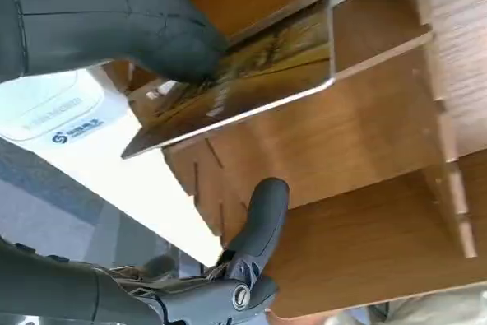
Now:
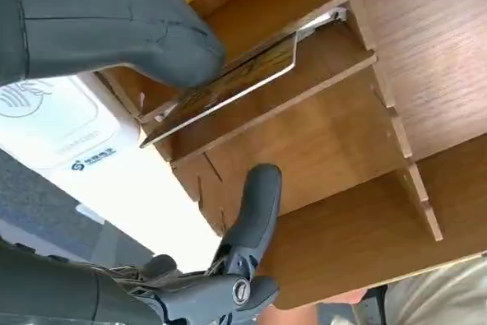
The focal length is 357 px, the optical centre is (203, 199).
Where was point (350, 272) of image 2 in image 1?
[361, 282]
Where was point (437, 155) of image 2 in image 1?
[472, 155]
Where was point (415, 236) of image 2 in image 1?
[440, 248]
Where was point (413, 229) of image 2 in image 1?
[437, 239]
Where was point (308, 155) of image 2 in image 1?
[324, 145]
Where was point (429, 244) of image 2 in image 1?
[456, 260]
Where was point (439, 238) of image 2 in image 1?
[471, 255]
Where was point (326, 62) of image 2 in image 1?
[367, 38]
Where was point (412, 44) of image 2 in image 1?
[467, 20]
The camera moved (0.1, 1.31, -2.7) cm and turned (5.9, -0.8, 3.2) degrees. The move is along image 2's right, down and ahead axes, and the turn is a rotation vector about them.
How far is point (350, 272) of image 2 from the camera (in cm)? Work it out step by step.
In image 1: (361, 282)
Lens distortion: small
With the camera's turn undone = (361, 282) rotated by (-5.9, 0.8, -3.2) degrees = (377, 313)
Shift in y = 313 − 272 = 41 px
Pixels from centre = 313 − 199 = 114 px
Depth = (focal length × move down − pixels from centre × move ahead) ÷ shift = (357 × 1.31 − 114 × (-2.7)) ÷ 41 = (467.67 − (-307.8)) ÷ 41 = 775.47 ÷ 41 = 18.9 cm
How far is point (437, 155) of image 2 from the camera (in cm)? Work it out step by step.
In image 1: (472, 155)
Lens distortion: small
With the camera's turn undone = (472, 155) rotated by (-5.9, 0.8, -3.2) degrees = (475, 177)
Shift in x = 475 − 437 = 38 px
Pixels from centre = 475 − 203 = 272 px
Depth = (focal length × move right − pixels from centre × move ahead) ÷ shift = (357 × 0.1 − 272 × (-2.7)) ÷ 38 = (35.7 − (-734.4)) ÷ 38 = 770.1 ÷ 38 = 20.3 cm
